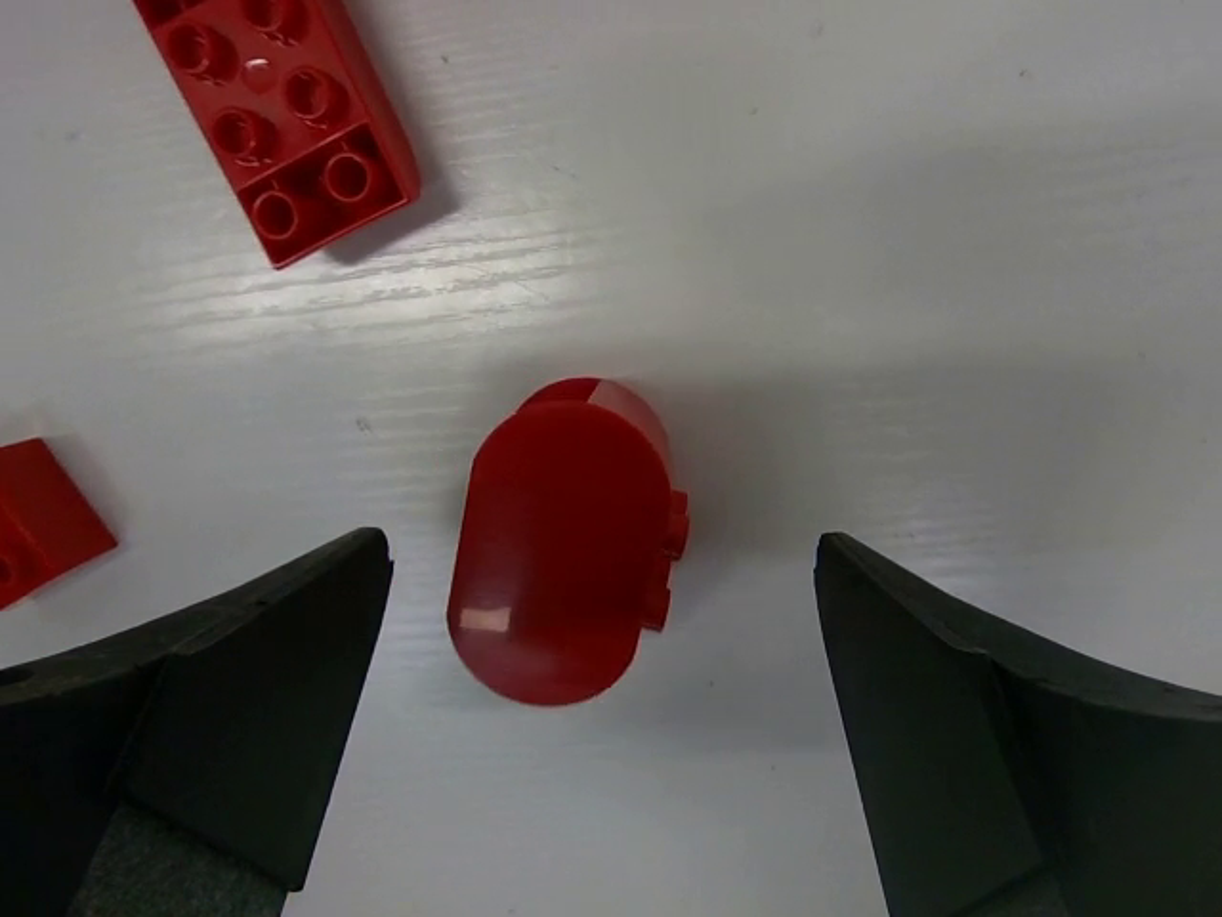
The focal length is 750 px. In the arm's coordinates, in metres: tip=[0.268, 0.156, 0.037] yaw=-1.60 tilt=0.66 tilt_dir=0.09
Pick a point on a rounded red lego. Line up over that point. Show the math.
Rounded red lego: at (575, 520)
Where the gripper would land: (598, 549)
Offset right in the picture: about -0.002 m
Offset up in the picture: about 0.009 m
Picture right, in the arm's axes = (cos(yaw), sin(yaw)) = (cos(-1.60), sin(-1.60)) = (-0.029, -1.000)
Picture up, in the arm's axes = (-sin(yaw), cos(yaw)) = (1.000, -0.029)
Move = offset right * picture right + offset up * picture up = -0.002 * (-0.029, -1.000) + 0.009 * (1.000, -0.029) = (0.009, 0.002) m
New position = tip + move = (0.268, 0.156) + (0.009, 0.002) = (0.277, 0.158) m
Length of the move = sqrt(0.009^2 + 0.002^2) = 0.009 m
Lined up already (within 0.02 m)? 0.009 < 0.02, so yes
